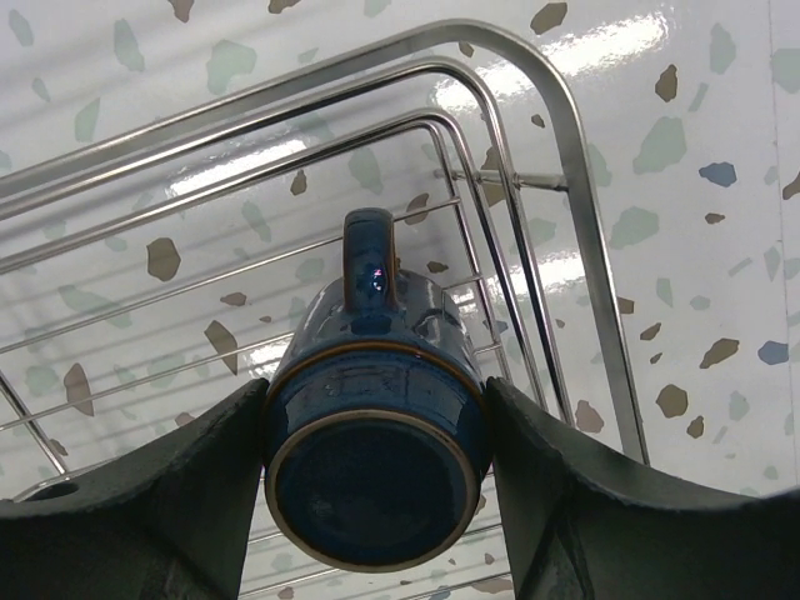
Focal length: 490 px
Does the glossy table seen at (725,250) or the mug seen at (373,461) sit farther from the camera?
glossy table

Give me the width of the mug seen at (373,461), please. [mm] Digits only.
54

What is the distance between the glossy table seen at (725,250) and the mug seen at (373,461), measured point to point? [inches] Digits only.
7.2

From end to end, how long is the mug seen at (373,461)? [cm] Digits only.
8.9

